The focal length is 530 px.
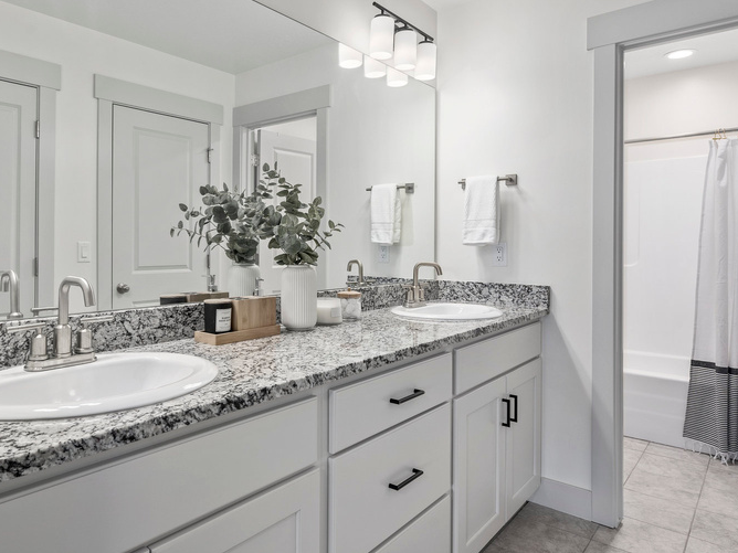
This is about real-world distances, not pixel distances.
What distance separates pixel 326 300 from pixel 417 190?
93 centimetres

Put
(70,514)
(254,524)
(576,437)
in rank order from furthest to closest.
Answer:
(576,437), (254,524), (70,514)

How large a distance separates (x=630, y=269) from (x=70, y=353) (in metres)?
3.66

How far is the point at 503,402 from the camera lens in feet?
6.82

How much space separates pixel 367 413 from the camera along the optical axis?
1.36 m

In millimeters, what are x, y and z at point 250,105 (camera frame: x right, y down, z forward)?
(-388, -557, 1670)

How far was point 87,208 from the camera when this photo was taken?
4.17 feet

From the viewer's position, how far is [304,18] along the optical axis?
192cm

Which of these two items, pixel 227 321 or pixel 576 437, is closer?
pixel 227 321

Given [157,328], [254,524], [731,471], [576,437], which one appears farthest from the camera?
[731,471]

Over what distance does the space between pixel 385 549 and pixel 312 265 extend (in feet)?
2.72

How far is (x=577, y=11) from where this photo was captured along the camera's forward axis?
2349 mm

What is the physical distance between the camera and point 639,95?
3.78 m

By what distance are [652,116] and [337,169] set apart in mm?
2652

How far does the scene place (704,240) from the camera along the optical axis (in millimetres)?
3302

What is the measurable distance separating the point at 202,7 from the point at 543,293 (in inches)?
70.9

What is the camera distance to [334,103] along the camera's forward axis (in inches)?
82.1

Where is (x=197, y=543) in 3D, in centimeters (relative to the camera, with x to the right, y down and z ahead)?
(-30, 46, 93)

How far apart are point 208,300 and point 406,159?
1.36 metres

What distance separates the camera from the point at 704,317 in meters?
3.24

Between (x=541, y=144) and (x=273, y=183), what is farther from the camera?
(x=541, y=144)

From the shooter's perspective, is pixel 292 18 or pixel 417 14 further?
pixel 417 14

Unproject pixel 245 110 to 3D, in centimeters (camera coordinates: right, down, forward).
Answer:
(-40, -53, 165)
